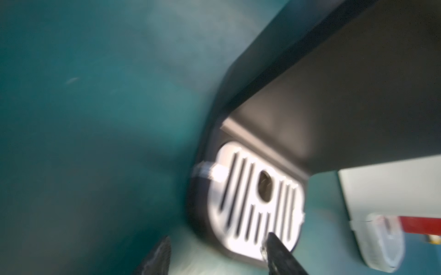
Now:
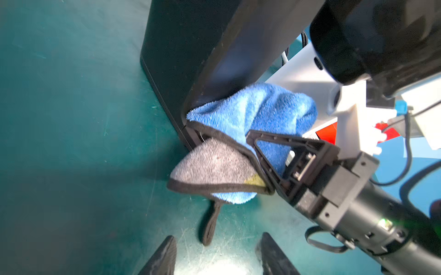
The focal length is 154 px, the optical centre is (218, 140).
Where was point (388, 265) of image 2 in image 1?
out of view
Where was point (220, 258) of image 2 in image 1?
out of view
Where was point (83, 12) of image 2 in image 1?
[203, 43]
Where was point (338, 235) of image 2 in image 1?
out of view
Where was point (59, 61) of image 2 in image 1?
[179, 98]
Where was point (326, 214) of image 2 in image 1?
out of view
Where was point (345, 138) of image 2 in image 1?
moved
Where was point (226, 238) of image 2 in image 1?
out of view
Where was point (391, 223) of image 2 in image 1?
out of view
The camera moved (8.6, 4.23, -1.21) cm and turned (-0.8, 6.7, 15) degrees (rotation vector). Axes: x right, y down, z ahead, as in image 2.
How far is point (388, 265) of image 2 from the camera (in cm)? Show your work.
Same point in image 1: out of view, so can't triangulate
Depth ~ 11.9 cm
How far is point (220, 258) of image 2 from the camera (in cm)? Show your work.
Same point in image 1: out of view, so can't triangulate
Depth ~ 15.8 cm
